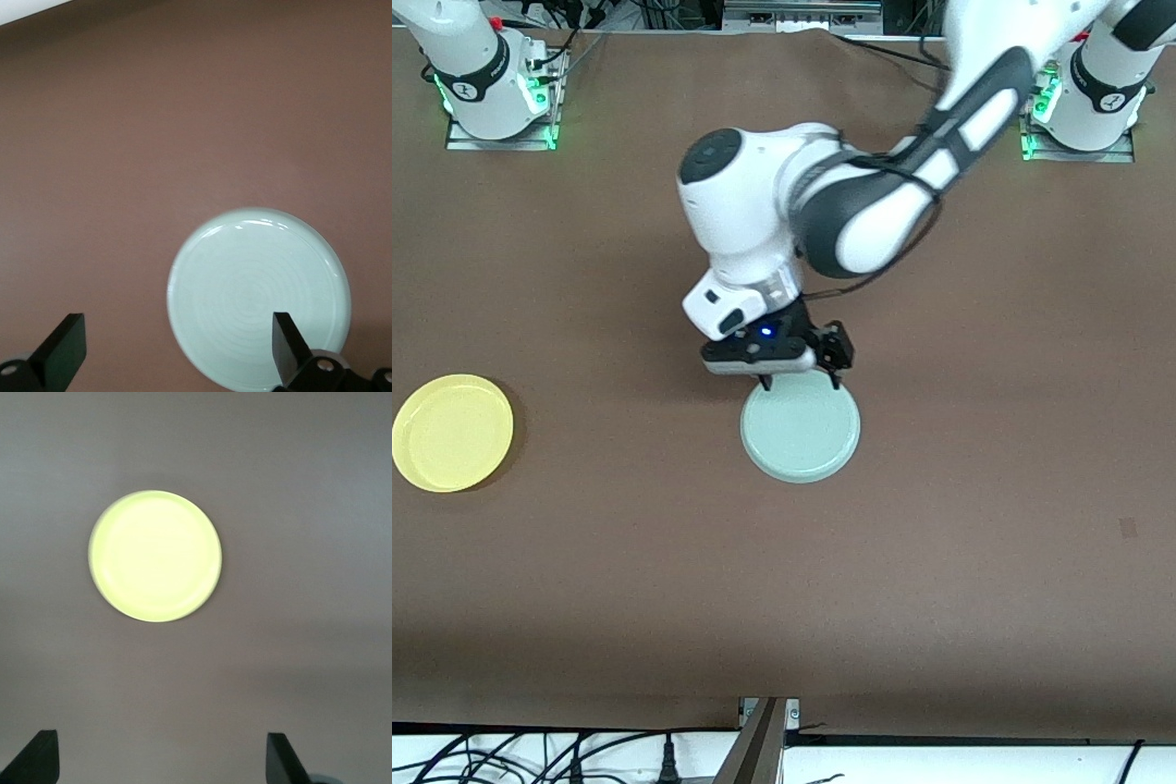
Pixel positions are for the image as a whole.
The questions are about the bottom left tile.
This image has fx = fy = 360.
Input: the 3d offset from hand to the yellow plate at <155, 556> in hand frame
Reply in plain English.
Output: Roughly 1.4 in to the left, 3.9 in up and 14.4 in forward.
